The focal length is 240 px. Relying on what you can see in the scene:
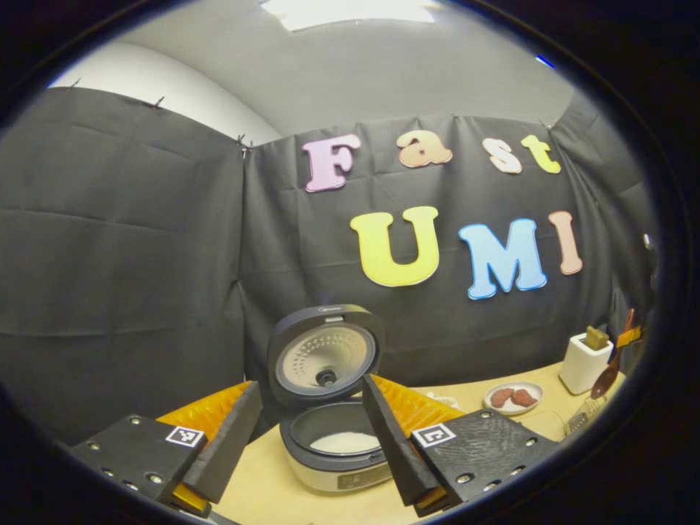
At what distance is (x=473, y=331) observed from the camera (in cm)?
78.2

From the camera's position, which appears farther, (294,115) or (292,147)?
(294,115)

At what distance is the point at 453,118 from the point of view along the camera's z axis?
3.174 feet

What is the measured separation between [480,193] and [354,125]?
0.826 meters

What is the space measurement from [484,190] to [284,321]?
979 mm

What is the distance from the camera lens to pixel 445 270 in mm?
850

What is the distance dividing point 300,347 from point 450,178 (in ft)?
3.162

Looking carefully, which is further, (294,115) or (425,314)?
(294,115)

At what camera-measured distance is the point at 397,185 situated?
98.2 centimetres

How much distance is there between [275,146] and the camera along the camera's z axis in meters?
1.215

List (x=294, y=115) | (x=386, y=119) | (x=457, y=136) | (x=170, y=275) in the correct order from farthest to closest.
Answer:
(x=294, y=115), (x=386, y=119), (x=457, y=136), (x=170, y=275)

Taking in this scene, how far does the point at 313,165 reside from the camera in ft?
3.662

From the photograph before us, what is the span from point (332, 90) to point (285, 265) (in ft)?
8.612

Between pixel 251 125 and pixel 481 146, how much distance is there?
2619 millimetres

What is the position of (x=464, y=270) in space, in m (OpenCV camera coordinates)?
(0.450, 0.035, 0.829)

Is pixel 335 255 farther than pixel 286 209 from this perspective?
No

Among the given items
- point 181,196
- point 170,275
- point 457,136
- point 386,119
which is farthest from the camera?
point 386,119

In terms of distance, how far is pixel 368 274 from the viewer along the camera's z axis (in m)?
0.909

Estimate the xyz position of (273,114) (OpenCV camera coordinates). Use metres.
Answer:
(-0.949, -2.362, 2.507)

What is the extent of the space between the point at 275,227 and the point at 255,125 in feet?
7.758

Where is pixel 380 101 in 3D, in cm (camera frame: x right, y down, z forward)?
(49.1, -226.0, 224.1)

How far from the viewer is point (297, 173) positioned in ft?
3.698

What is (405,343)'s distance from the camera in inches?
33.05
